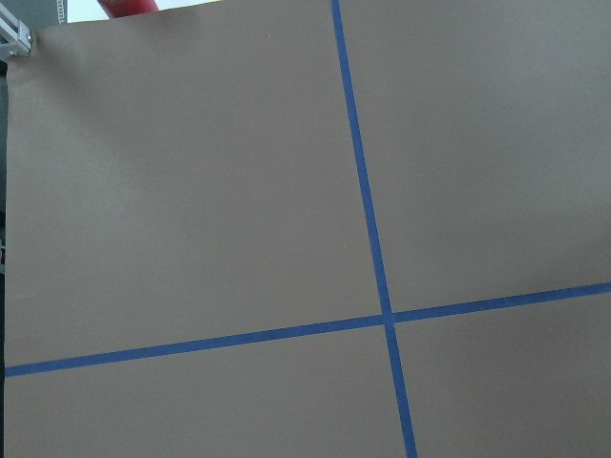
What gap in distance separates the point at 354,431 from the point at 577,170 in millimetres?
352

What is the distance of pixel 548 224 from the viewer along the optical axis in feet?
1.491

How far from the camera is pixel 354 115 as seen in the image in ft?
1.626

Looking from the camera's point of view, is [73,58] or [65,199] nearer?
[65,199]

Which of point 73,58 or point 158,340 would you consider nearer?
point 158,340

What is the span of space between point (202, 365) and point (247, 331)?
56 mm

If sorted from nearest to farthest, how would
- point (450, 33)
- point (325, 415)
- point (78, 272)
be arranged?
point (325, 415), point (78, 272), point (450, 33)

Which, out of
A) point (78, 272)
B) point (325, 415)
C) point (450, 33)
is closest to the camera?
point (325, 415)

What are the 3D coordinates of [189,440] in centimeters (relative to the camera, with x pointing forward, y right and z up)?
(43.0, -11.3, -20.3)

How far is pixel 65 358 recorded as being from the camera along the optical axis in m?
0.456

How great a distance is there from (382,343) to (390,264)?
0.080m

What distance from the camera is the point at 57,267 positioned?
478 millimetres

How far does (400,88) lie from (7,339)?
50.3 centimetres

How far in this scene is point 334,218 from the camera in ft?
1.543

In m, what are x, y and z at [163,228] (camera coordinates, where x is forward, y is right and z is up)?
(0.480, -0.154, 0.003)

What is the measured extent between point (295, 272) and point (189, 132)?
20.2 centimetres

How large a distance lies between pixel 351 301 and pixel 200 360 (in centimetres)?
16.3

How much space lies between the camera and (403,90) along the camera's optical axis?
499 mm

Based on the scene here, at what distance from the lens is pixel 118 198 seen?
0.491m

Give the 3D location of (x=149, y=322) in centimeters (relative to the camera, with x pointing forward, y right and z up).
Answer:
(45.8, -16.1, -9.4)

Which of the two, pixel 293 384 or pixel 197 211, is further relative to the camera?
pixel 197 211

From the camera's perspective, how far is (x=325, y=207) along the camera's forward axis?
1.555 ft

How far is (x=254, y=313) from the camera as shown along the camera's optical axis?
454mm
